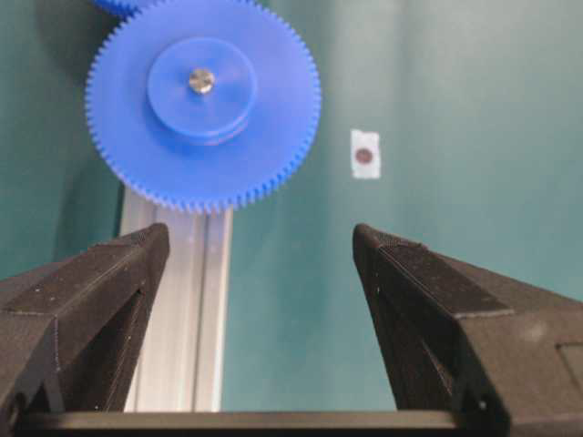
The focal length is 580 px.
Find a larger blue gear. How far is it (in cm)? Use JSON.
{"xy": [215, 150], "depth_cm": 29.5}
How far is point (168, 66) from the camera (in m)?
0.30
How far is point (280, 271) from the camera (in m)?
0.35
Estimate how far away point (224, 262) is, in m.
0.34
